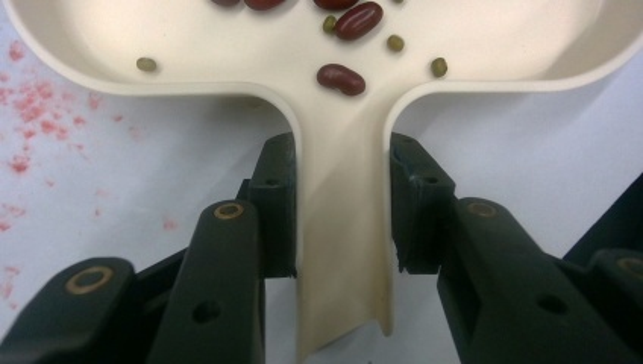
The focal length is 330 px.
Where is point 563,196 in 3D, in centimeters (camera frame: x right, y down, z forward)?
(8.0, 0.5, 10.8)

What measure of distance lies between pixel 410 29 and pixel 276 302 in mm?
96

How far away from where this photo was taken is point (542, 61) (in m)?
0.096

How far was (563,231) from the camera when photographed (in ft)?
0.358

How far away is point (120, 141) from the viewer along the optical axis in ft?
0.353

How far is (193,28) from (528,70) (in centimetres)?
9.9

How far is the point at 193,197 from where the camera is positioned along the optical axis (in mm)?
109

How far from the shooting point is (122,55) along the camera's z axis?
95mm

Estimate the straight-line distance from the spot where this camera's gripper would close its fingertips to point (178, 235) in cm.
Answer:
5.8

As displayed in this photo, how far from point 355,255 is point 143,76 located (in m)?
0.082

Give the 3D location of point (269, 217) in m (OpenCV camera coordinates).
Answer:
(-0.010, 0.007, 0.065)

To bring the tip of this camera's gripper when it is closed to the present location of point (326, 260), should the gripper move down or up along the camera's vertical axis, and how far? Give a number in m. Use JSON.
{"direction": "down", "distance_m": 0.028}

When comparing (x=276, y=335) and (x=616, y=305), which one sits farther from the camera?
(x=276, y=335)

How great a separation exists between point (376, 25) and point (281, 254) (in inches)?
2.76

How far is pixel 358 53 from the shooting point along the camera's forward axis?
0.315ft

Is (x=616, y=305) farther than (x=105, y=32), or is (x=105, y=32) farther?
(x=105, y=32)

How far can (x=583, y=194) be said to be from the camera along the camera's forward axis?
4.25 inches

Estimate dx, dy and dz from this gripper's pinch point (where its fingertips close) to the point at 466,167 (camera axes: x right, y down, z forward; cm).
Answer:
(4.3, 0.0, 0.0)

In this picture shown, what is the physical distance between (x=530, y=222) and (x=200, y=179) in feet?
0.362

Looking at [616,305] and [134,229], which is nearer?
[616,305]

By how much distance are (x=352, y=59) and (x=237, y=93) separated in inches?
1.42

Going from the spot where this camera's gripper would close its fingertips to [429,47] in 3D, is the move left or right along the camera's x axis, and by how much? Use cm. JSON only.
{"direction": "right", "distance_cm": 2.7}

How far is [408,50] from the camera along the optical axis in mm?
96

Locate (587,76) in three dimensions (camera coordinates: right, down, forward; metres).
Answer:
(0.066, -0.026, 0.081)

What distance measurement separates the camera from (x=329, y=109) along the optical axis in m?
0.096
